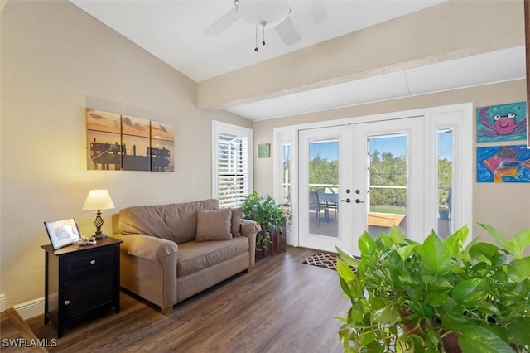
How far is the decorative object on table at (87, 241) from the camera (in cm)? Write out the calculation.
Opposite edges: (75, 242), (96, 242)
Real size ≈ 19.4 cm
Size in pixels = 96 − 75 = 21 px
Focal length ≈ 250 px
Distance = focal length × real size ÷ size in pixels = 250 × 19.4 ÷ 21 = 231.0 cm
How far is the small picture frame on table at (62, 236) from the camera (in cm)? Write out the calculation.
Opposite edges: (48, 237), (78, 227)
Real size ≈ 28.7 cm
Size in pixels = √((78 − 48)² + (237 − 227)²) = 32 px
Distance = focal length × real size ÷ size in pixels = 250 × 28.7 ÷ 32 = 224.2 cm
